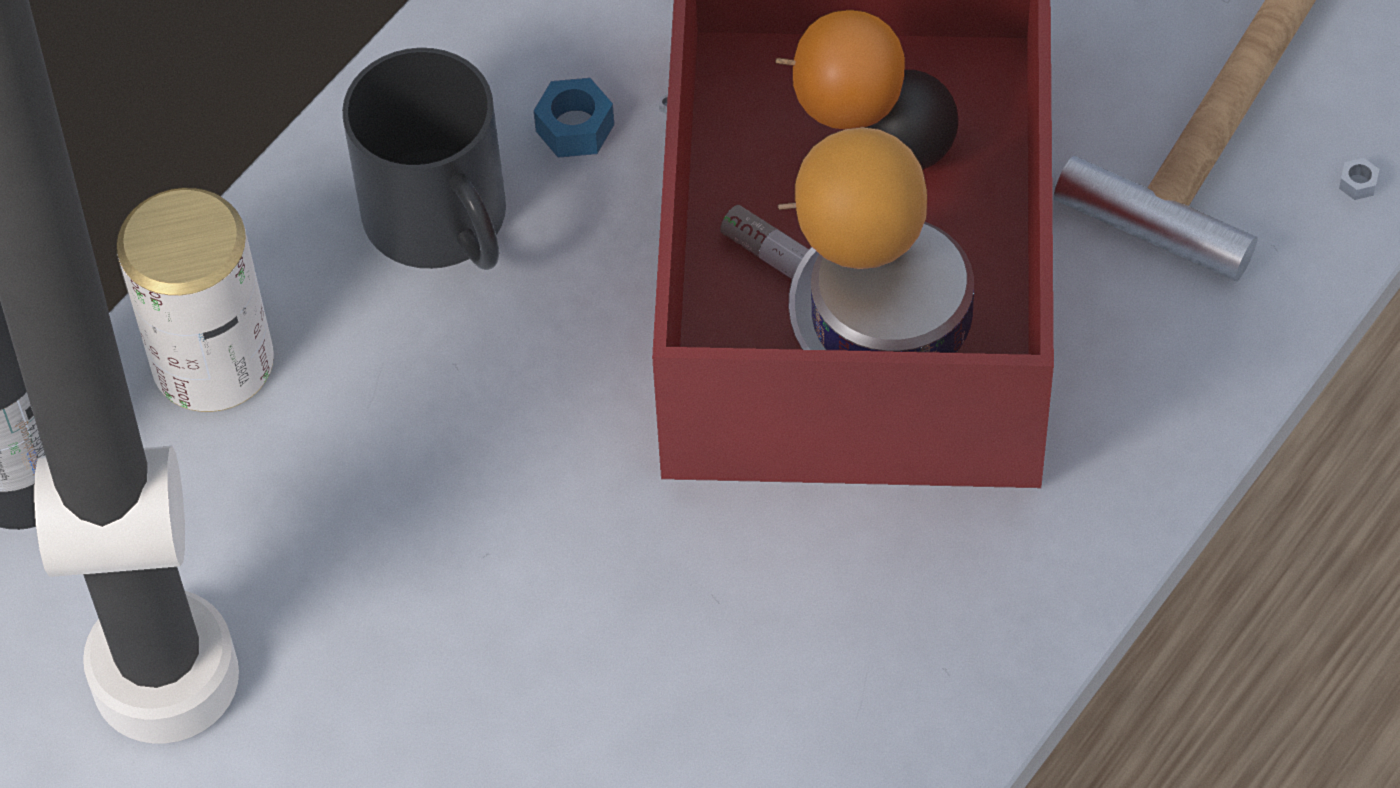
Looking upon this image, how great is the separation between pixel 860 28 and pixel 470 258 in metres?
0.244

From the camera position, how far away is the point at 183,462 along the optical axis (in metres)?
1.943

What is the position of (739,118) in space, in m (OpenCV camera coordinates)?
(0.022, -0.154, 2.048)

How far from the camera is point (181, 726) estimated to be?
1.840 m

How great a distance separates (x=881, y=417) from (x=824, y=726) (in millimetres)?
160

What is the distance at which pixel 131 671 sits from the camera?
5.977 ft

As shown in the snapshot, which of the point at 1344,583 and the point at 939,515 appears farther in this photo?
the point at 1344,583

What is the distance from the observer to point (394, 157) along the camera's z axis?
203.5cm

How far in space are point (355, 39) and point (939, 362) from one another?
1.032m

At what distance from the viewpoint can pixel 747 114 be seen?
205.0cm

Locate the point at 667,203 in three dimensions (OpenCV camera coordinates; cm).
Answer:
(-1.7, -9.8, 187.7)

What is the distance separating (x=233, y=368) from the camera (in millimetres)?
1927

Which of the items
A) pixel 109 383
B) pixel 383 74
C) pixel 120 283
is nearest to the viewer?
pixel 109 383

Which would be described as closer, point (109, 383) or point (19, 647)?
point (109, 383)

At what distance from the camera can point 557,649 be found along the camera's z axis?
1.878 metres

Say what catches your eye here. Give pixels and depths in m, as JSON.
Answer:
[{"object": "mug", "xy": [420, 129], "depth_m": 2.025}, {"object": "nut", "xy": [1361, 170], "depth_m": 2.016}]

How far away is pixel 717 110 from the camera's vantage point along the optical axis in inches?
80.77

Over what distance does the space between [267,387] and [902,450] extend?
0.347 m
